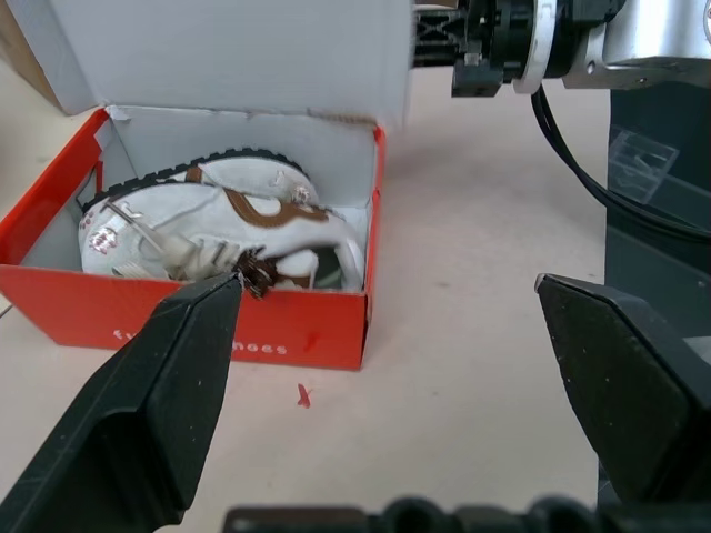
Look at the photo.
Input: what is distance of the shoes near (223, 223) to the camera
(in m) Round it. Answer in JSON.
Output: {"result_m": 0.23}
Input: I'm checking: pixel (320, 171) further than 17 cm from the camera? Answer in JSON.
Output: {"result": true}
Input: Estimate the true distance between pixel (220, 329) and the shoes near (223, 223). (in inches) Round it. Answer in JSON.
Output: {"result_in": 6}
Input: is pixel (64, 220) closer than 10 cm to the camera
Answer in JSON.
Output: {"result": false}
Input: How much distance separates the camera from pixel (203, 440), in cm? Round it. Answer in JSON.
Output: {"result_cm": 8}
